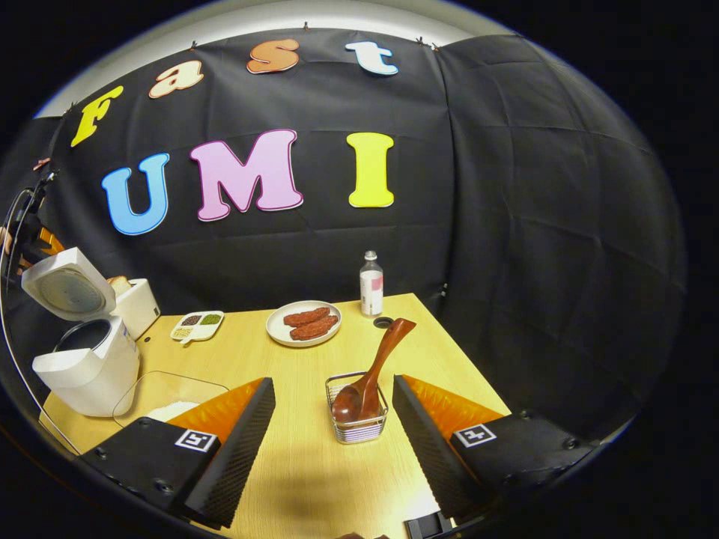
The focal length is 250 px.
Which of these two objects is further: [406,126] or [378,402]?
[406,126]

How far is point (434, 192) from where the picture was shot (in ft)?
2.883

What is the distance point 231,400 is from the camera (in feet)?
0.313

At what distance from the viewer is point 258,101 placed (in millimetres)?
573

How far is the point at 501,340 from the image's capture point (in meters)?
0.773

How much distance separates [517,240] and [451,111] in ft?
2.185

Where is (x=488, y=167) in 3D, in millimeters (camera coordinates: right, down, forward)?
(487, -424, 718)

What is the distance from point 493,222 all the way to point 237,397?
2.983ft

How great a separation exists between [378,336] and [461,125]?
0.953 metres

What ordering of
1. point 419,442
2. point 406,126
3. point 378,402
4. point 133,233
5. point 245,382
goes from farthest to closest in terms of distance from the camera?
point 406,126
point 133,233
point 245,382
point 378,402
point 419,442

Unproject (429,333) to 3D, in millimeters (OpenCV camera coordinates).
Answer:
(181, 181, 575)

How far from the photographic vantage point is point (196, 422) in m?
0.067

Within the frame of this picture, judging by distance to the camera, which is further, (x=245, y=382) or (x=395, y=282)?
(x=395, y=282)

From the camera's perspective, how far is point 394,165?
797 mm

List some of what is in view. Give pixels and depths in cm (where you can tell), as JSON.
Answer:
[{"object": "bottle", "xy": [370, 285], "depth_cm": 63.5}, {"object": "wooden spoon", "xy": [374, 371], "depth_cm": 30.1}, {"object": "wire chopstick holder", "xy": [359, 428]}, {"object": "small divided dish", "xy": [198, 326], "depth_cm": 58.4}, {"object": "wooden table", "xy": [299, 464]}, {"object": "white rice cooker", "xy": [87, 371]}]

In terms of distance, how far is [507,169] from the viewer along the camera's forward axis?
0.651 meters

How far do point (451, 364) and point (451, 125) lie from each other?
1.000 meters

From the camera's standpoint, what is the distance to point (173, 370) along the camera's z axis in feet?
1.316
